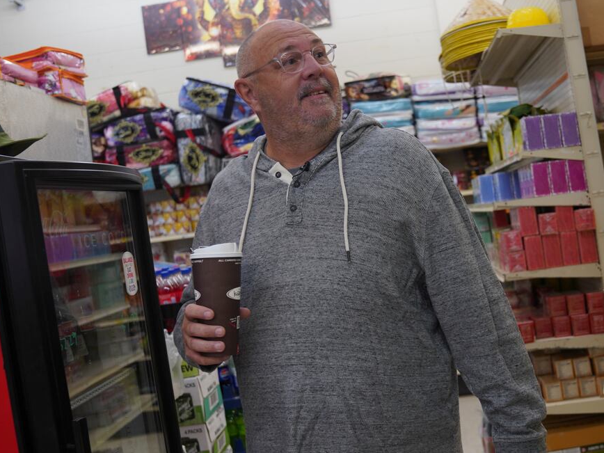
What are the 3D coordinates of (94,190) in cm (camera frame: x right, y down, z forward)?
(-61, -11, 212)

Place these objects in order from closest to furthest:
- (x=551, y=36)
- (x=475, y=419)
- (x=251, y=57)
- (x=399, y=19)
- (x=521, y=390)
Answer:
(x=521, y=390)
(x=251, y=57)
(x=551, y=36)
(x=475, y=419)
(x=399, y=19)

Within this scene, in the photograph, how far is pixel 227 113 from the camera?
19.7ft

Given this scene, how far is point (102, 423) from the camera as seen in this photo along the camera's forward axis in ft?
7.85

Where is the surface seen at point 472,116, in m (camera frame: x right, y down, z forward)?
(1.46, -0.94, 5.75)

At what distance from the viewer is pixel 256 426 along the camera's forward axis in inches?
70.5

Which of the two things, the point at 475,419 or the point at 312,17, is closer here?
the point at 475,419

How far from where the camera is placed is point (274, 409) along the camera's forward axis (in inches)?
68.3

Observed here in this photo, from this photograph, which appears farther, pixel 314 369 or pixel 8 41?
pixel 8 41

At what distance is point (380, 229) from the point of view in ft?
5.59

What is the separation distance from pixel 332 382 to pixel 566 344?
6.62 ft

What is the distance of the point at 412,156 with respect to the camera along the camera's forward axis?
5.84 ft

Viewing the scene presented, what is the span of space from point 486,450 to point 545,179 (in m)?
1.83

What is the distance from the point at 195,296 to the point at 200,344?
107 millimetres

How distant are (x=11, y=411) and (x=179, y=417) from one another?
1534mm

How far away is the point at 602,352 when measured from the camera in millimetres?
3278

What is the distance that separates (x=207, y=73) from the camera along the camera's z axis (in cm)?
685

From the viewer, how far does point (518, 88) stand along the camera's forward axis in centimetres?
471

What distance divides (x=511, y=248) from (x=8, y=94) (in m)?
2.40

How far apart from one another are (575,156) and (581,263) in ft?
1.67

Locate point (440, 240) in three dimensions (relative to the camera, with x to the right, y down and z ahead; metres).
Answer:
(0.35, 0.04, 1.71)

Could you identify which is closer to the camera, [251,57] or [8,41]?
[251,57]

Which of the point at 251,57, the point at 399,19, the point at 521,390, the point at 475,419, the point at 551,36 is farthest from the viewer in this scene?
the point at 399,19
